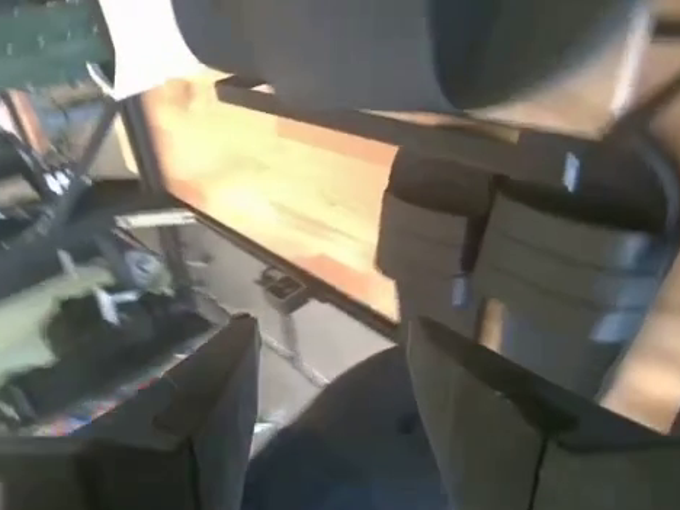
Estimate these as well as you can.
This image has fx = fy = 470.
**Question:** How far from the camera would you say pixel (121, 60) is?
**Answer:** approx. 460 millimeters

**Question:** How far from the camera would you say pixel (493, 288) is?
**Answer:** approx. 337 millimeters

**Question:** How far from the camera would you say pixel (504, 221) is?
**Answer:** approx. 317 millimeters

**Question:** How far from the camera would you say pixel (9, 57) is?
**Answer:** approx. 413 millimeters

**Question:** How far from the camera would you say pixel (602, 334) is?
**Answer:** approx. 309 millimeters

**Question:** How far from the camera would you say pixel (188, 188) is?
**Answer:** approx. 814 millimeters

